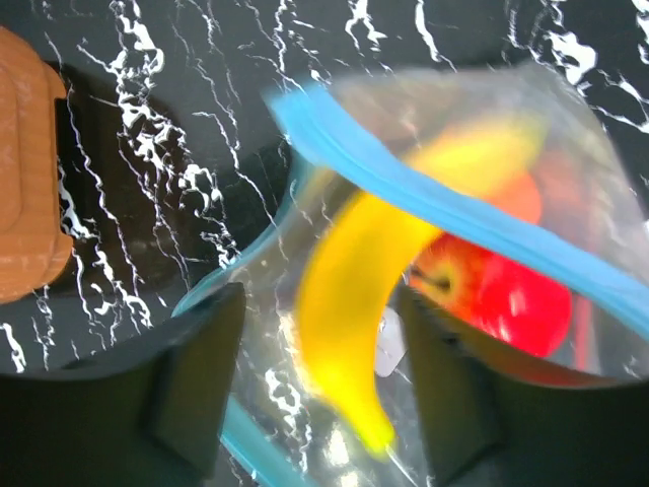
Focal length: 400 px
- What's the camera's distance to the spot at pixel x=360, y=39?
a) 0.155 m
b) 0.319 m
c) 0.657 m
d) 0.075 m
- b) 0.319 m
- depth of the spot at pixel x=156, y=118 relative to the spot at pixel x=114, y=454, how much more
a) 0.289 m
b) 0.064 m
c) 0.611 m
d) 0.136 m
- a) 0.289 m
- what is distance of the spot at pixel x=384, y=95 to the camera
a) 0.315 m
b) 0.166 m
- a) 0.315 m
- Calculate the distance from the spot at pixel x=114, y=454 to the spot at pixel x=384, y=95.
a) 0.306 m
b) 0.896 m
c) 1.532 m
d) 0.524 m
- a) 0.306 m
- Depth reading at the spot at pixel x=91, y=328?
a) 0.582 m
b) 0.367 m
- b) 0.367 m
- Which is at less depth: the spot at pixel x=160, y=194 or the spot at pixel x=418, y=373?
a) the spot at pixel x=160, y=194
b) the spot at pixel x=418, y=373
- b) the spot at pixel x=418, y=373
